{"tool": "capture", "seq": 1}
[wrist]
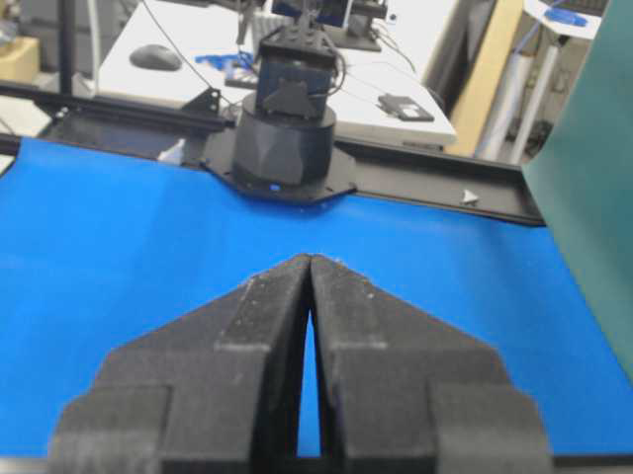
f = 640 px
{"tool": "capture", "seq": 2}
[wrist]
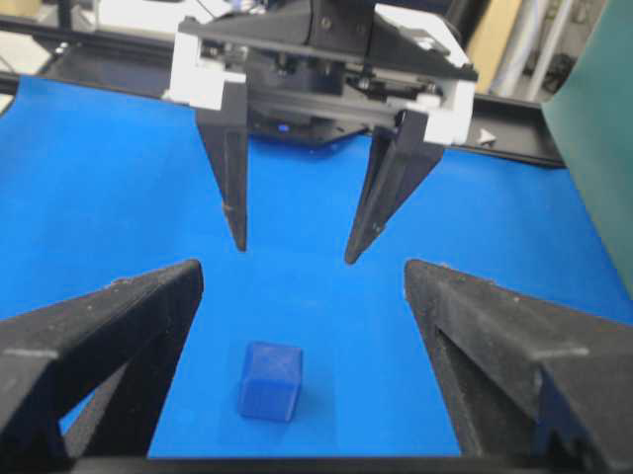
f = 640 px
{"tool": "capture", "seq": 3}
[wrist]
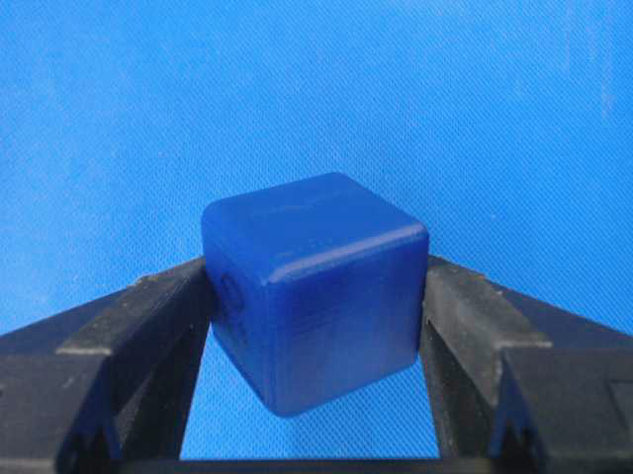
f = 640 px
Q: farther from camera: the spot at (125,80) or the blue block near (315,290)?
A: spot at (125,80)
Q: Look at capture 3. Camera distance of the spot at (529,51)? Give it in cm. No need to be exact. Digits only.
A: 23
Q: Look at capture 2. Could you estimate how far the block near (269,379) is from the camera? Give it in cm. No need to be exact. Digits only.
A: 43
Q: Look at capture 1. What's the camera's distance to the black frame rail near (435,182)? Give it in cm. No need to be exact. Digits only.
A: 81
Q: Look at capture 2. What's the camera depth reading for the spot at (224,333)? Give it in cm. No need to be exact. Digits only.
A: 52
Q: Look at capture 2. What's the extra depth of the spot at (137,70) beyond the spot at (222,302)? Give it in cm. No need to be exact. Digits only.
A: 35
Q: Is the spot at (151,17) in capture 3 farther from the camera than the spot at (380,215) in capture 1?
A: No.
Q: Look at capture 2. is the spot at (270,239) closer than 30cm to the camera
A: No.
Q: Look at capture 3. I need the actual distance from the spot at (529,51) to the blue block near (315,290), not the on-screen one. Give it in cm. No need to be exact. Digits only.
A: 15
